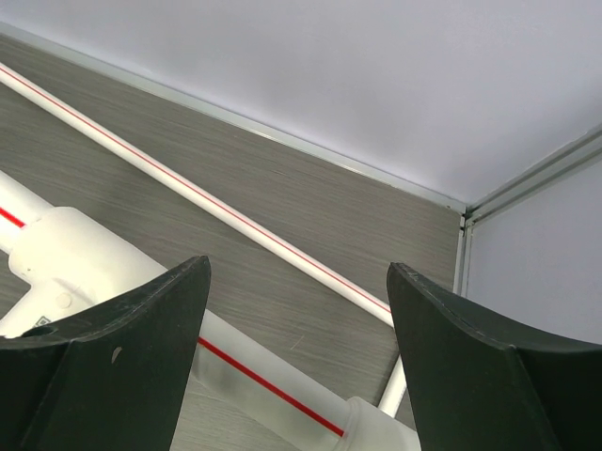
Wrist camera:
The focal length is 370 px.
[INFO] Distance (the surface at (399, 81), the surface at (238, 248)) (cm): 33.8
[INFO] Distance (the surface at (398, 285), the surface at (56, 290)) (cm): 12.5
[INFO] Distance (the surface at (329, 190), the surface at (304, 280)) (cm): 16.8
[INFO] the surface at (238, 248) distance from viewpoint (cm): 56.2
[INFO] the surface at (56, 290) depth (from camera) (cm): 13.4
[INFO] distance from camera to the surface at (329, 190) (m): 0.640
